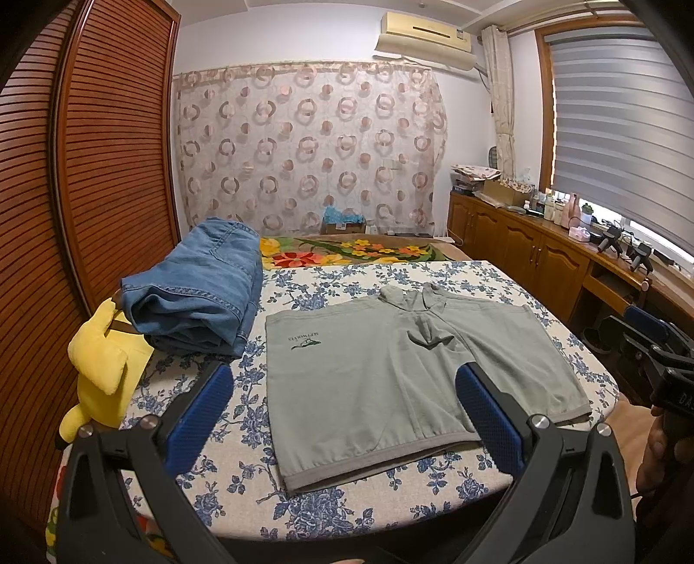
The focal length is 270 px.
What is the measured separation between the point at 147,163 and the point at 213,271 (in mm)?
954

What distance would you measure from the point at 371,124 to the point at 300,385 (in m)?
2.123

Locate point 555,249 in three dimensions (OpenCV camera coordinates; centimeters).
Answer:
(116.7, -21.2, 113.3)

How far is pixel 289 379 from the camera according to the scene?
0.288m

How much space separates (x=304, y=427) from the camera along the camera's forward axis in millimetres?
233

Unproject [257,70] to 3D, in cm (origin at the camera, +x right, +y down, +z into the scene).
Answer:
(-68.7, -170.0, 148.9)

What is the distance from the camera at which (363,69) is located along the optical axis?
5.255ft

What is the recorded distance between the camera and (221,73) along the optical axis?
4.706 ft

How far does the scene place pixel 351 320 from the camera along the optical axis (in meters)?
0.391

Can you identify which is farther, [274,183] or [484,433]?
[274,183]

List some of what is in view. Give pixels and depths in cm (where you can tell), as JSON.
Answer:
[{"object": "wooden wardrobe", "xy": [87, 174]}, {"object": "blue-flowered cloth", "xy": [243, 473], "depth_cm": 18.1}, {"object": "yellow plush toy", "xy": [104, 365]}]

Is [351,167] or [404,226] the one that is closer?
[351,167]

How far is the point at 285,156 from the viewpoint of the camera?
1884 mm

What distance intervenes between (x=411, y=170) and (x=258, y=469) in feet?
7.403

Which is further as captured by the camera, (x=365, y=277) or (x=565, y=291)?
(x=565, y=291)

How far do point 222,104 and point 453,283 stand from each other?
2152mm

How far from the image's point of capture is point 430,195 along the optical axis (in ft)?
6.987

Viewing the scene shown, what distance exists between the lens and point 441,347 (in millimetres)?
328
